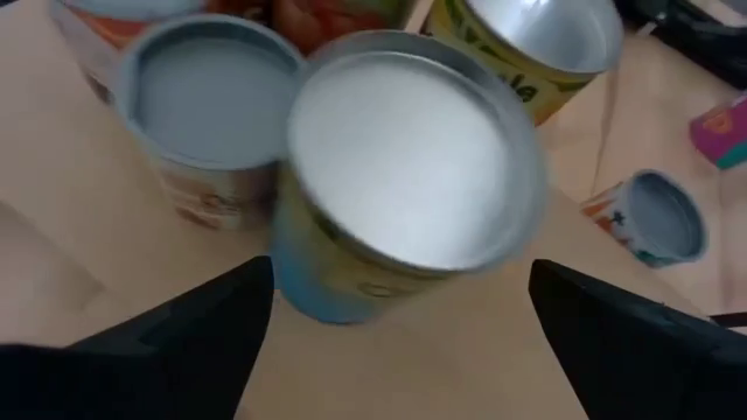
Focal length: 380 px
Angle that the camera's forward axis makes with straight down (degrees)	30°
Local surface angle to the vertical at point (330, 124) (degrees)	89°
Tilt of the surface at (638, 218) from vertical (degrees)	84°
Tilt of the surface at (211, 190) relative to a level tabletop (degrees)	90°
